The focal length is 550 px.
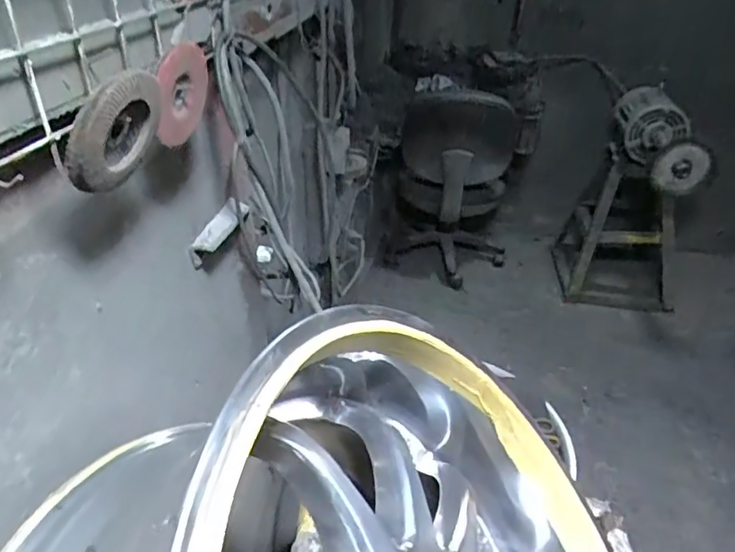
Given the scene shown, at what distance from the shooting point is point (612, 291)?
196.8 centimetres

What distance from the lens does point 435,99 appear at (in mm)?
1755

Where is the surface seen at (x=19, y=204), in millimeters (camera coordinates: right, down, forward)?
(-264, -54, 419)

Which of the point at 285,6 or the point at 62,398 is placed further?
the point at 285,6

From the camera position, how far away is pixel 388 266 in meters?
2.10

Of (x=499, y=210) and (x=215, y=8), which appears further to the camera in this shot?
(x=499, y=210)

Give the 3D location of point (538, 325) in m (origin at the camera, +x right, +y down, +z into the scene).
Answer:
(0.576, 0.165, 1.866)

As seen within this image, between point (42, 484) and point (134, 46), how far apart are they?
0.39 m

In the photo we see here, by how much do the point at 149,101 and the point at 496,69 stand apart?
144.1 centimetres

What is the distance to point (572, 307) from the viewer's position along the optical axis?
193.4cm

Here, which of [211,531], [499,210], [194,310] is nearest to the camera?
[211,531]

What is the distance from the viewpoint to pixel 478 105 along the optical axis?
1730 millimetres

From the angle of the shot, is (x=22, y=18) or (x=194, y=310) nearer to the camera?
(x=22, y=18)

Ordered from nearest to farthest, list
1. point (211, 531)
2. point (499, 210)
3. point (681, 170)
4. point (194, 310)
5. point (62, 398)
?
point (211, 531) < point (62, 398) < point (194, 310) < point (681, 170) < point (499, 210)

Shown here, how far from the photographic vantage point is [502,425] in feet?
1.76

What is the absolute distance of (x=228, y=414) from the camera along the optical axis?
0.900ft

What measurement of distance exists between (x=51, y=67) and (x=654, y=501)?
1.52 meters

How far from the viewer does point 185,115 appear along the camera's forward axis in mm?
531

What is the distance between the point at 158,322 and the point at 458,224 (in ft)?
4.89

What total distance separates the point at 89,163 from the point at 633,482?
1472 mm

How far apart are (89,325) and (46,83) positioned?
218 mm

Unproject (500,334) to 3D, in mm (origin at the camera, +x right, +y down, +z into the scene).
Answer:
(433, 191, 1800)

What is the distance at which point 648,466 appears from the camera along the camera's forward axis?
4.757 ft
